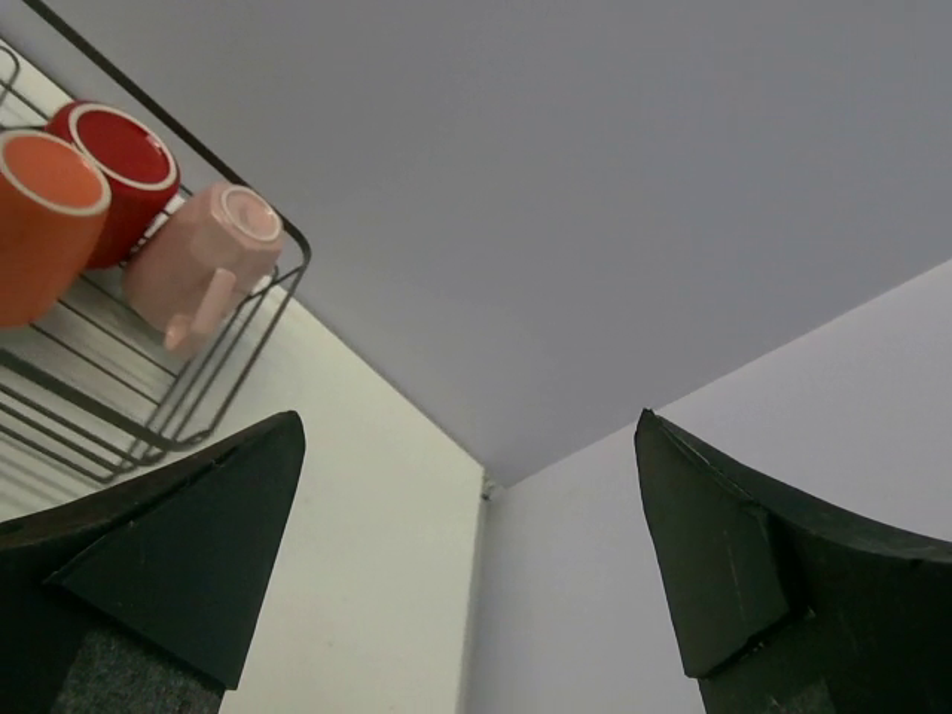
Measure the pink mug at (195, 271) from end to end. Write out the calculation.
True span ≈ 12.6 cm
Endpoints: (148, 322), (262, 200)
Span in the image = √((262 - 148)² + (322 - 200)²) = 167 px
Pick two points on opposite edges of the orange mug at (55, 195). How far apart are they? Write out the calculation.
True span ≈ 9.9 cm
Endpoints: (55, 137), (55, 301)
Span in the image = 301 - 137 = 164 px
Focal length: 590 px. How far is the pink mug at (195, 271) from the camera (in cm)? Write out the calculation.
Depth = focal length × true span / span in the image = 590 × 12.6 / 167 = 44.5 cm
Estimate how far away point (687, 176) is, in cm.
51.8
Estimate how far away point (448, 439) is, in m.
0.73
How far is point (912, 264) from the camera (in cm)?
54.5
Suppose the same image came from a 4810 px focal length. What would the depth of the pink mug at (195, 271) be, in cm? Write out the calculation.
Depth = focal length × true span / span in the image = 4810 × 12.6 / 167 = 362.9 cm
